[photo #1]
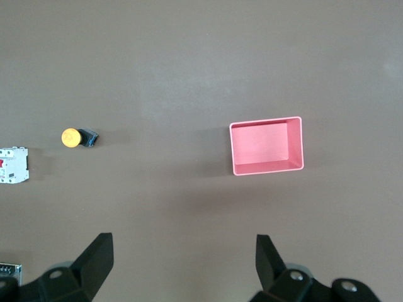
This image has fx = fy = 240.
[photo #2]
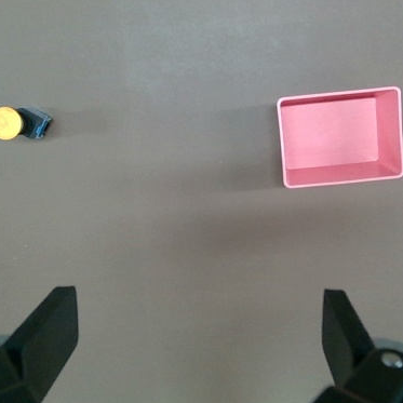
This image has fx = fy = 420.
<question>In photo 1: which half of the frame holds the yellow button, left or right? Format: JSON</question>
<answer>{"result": "left"}</answer>
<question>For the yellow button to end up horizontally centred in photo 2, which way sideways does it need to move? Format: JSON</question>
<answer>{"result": "right"}</answer>
